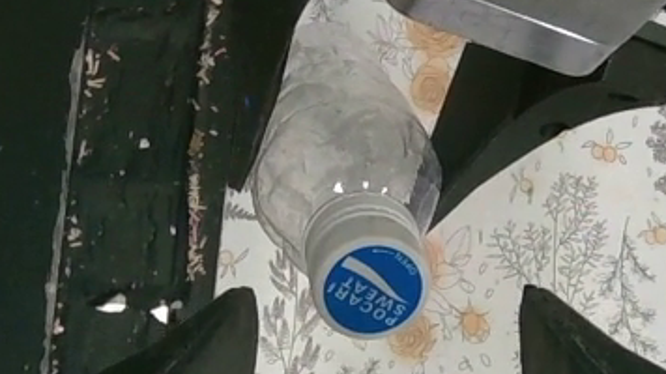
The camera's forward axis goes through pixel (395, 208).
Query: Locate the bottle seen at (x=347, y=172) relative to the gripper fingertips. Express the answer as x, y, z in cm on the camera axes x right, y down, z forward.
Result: [-1.2, -2.9, 5.9]
